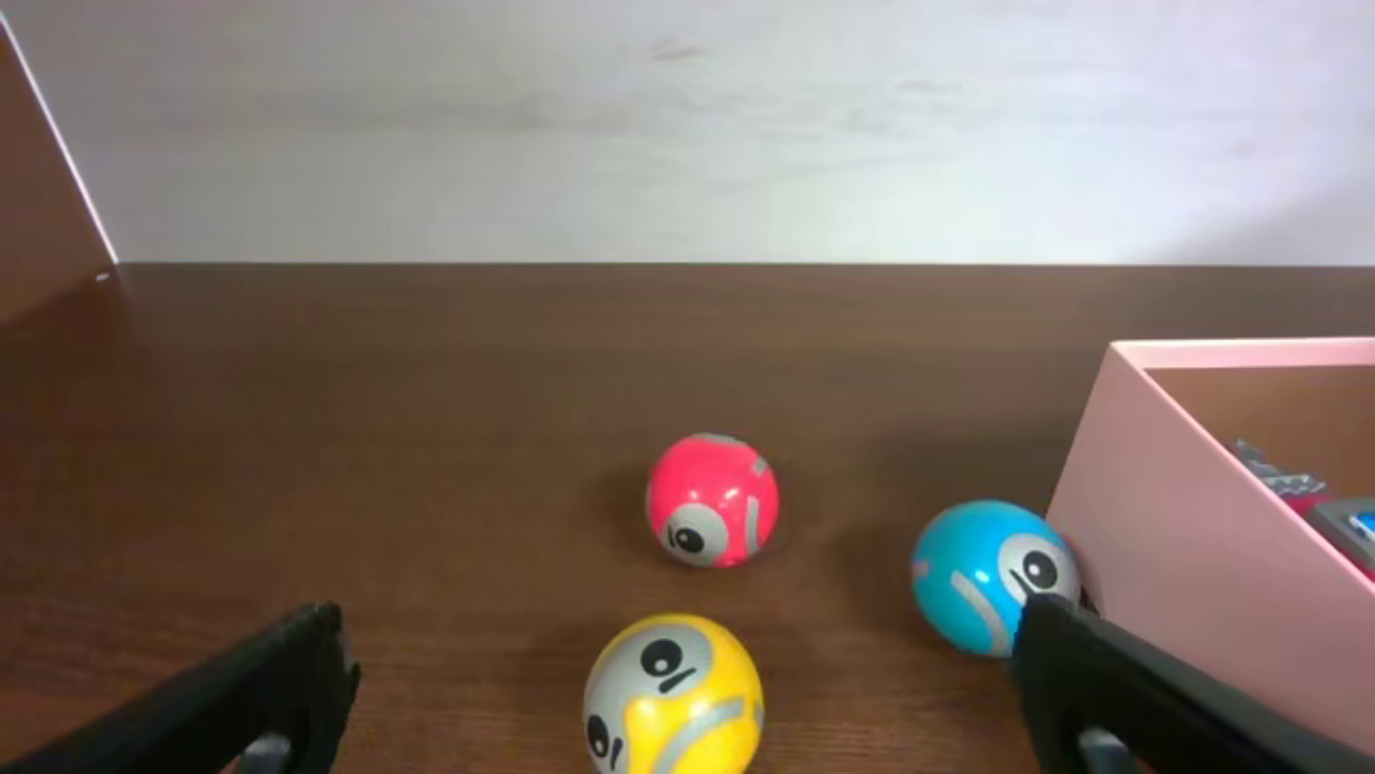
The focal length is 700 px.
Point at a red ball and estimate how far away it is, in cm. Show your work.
Location: (714, 486)
Opposite edges: (647, 500), (778, 500)
Apparent size = 778 - 647 = 131 px
Physical size: about 5.6 cm
Distance from the camera = focal length * physical size / apparent size = 700 * 5.6 / 131 = 29.9 cm
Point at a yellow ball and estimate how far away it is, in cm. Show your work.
Location: (675, 691)
Opposite edges: (585, 694), (761, 694)
Apparent size = 761 - 585 = 176 px
Physical size: about 5.4 cm
Distance from the camera = focal length * physical size / apparent size = 700 * 5.4 / 176 = 21.5 cm
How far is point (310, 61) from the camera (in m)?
0.545
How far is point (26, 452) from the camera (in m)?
0.399
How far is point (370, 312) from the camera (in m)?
0.546
